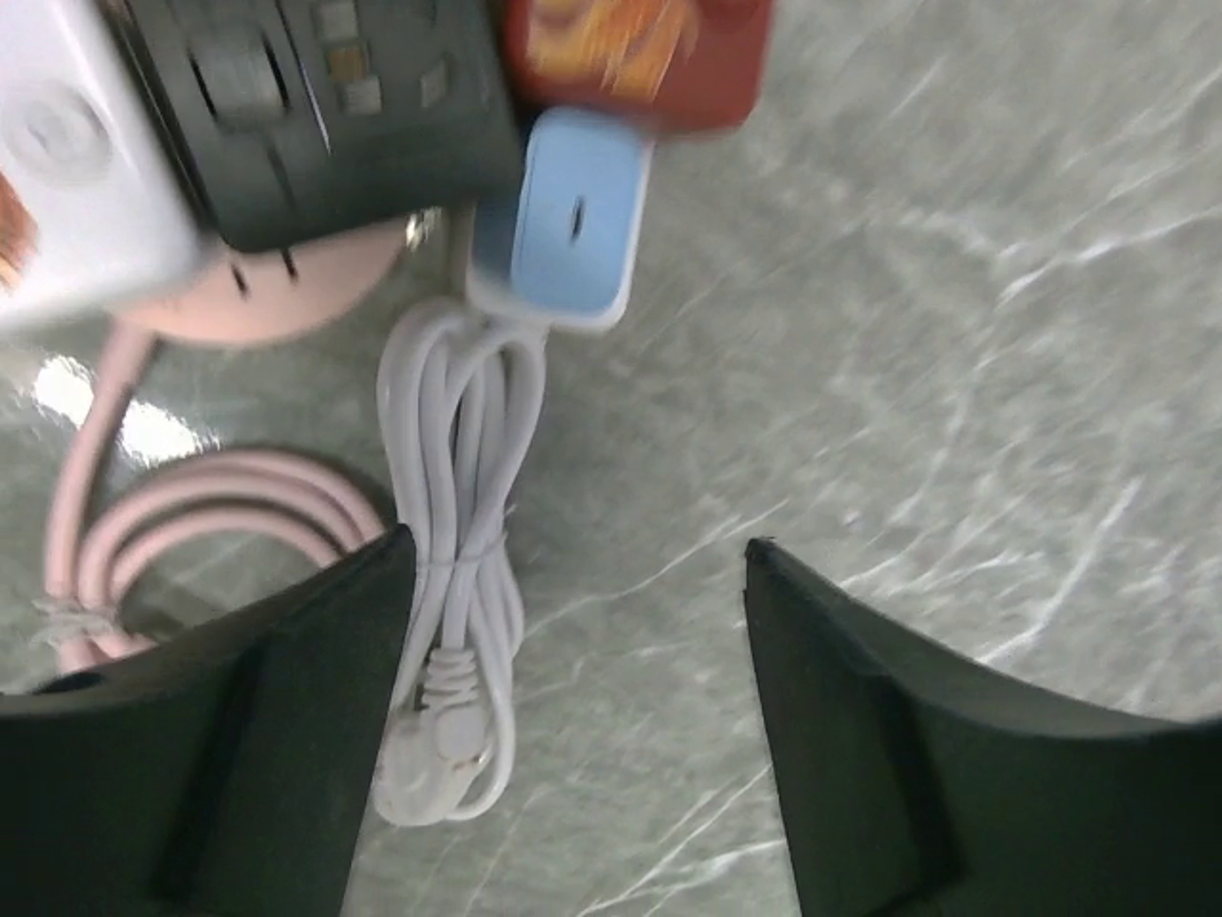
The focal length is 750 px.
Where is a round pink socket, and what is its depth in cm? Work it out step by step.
Pixel: (266, 297)
Edges: (122, 318), (388, 270)
Size in pixels = sqrt((388 - 122)^2 + (318 - 270)^2) = 270 px
Physical size ≈ 6.8 cm
Distance from the camera = focal length * physical size / size in pixels = 750 * 6.8 / 270 = 18.9 cm
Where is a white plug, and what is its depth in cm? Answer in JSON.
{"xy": [79, 170], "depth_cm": 12.6}
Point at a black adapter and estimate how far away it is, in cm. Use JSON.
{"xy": [325, 96], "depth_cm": 13.3}
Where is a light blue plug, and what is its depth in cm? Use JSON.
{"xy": [562, 220], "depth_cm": 16.7}
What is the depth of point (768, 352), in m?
0.280
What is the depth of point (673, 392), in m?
0.272
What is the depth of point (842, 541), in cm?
32.0
